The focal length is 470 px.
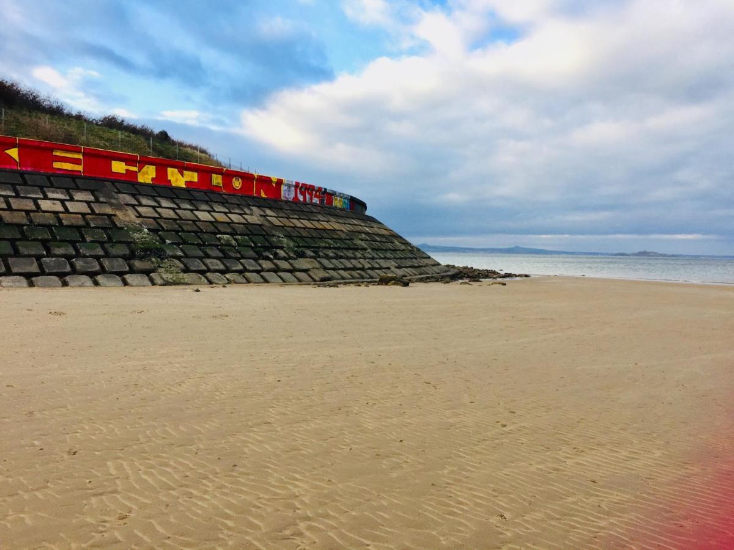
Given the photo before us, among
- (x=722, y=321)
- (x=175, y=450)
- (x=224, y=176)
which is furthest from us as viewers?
(x=224, y=176)

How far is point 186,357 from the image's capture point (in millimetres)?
5758

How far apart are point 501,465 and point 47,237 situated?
1445 centimetres

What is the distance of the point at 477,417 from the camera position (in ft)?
14.3

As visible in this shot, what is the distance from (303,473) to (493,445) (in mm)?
1562

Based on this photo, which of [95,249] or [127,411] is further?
[95,249]

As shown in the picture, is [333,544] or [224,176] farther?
[224,176]

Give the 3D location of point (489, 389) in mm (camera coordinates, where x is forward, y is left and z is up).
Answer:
(5254, -1353, -1271)

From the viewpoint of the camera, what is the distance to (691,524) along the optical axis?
2.85 meters

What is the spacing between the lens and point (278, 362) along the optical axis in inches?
228

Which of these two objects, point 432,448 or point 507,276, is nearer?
point 432,448

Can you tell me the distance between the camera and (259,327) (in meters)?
7.92

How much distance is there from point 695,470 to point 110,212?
16692 millimetres

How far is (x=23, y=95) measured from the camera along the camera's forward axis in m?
30.1

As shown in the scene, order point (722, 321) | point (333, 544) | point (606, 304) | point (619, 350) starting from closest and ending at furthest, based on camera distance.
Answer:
point (333, 544), point (619, 350), point (722, 321), point (606, 304)

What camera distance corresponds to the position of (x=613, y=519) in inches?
112

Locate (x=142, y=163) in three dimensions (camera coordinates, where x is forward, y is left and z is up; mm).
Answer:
(18250, 8655, 4298)

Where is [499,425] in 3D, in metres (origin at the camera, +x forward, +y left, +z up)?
(4.23, -1.18, -1.34)

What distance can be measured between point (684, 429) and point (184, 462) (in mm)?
4367

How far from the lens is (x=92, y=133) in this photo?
30.1 m

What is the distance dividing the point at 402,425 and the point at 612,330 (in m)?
7.46

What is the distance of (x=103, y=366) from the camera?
17.0 ft

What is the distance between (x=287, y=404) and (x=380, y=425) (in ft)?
3.03
